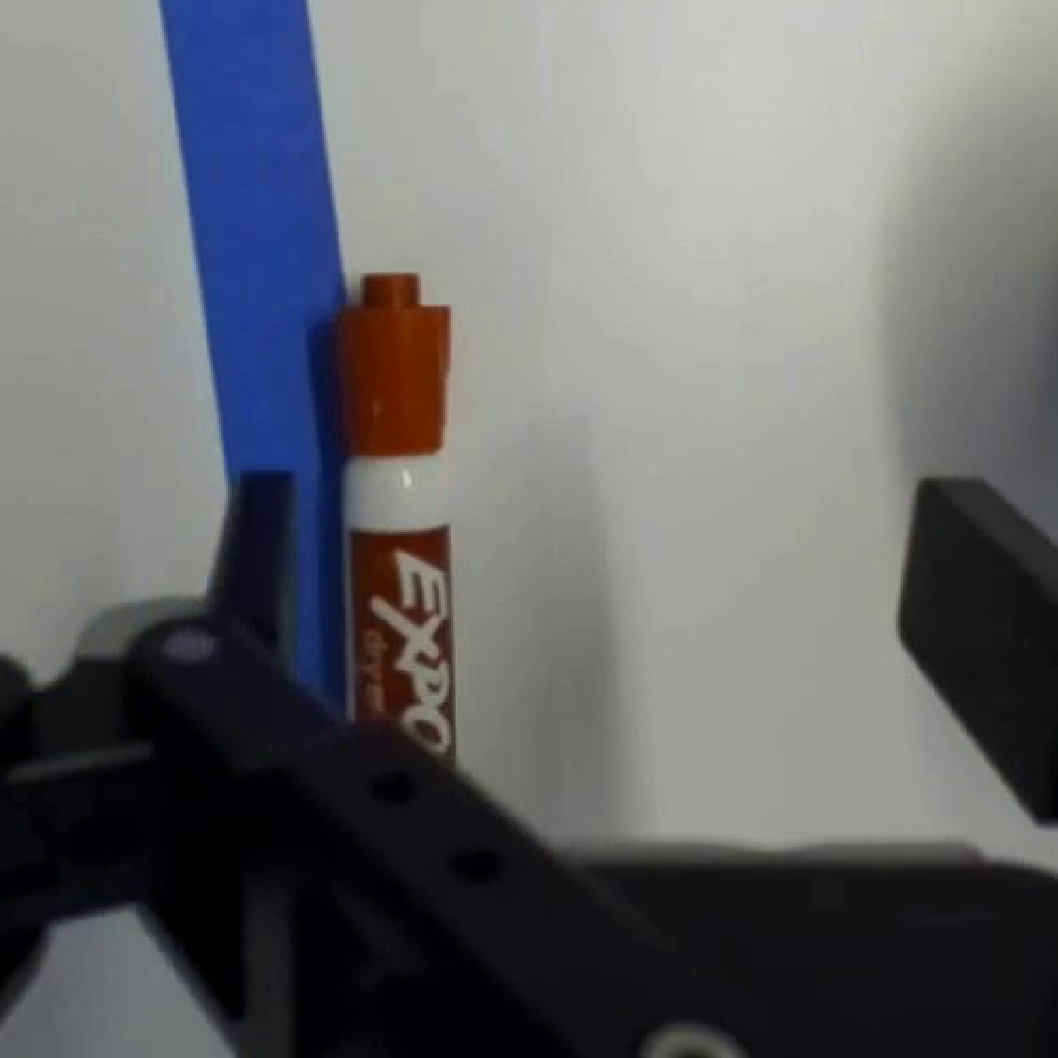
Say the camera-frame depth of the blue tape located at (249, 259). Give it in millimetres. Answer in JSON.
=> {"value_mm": 223}
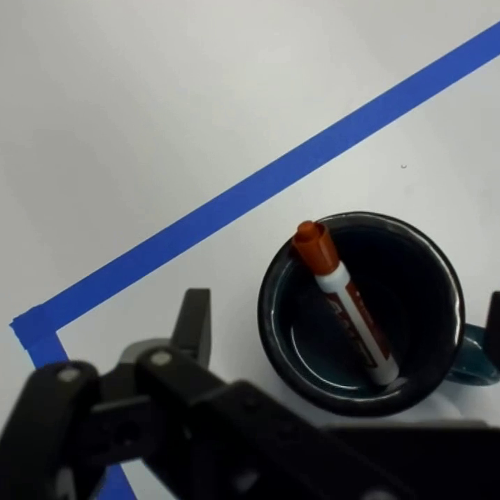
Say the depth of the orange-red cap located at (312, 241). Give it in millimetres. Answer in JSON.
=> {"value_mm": 250}
